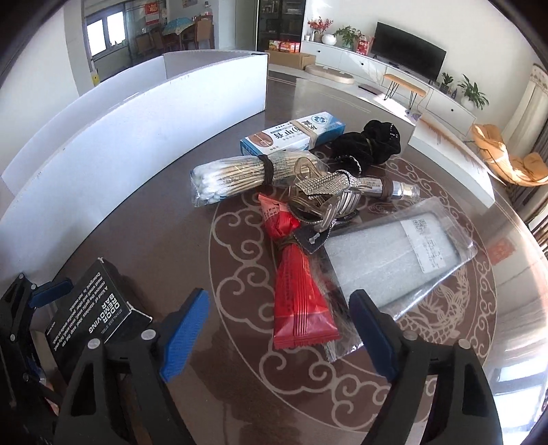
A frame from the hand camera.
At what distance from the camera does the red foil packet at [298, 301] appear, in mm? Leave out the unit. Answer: 127
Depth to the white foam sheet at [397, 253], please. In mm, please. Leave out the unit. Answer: 166
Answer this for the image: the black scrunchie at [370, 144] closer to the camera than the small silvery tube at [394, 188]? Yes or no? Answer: No
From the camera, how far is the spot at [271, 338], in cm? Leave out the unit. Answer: 13.8
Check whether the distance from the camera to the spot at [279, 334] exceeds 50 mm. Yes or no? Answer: Yes
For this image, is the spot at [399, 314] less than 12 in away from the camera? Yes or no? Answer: Yes
